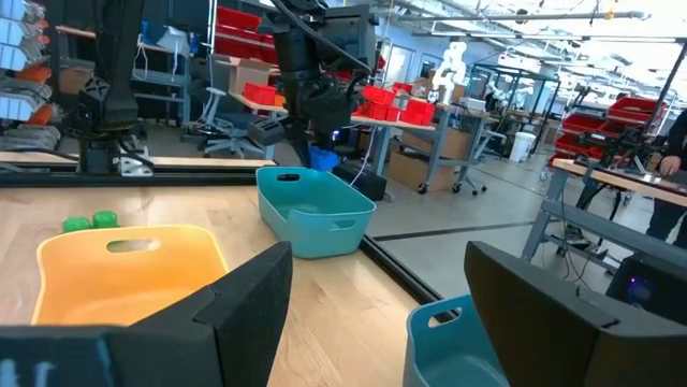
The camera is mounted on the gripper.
what depth is the point at x=492, y=18 at
A rough figure will do.
Approximately 15 feet
what depth is the point at x=26, y=17 at
A rough figure will do.
Approximately 7 feet
what depth is the point at x=366, y=114 at
A rough figure will do.
Approximately 9 feet
what depth is the point at x=622, y=297 at
A rough figure will do.
Approximately 6 feet
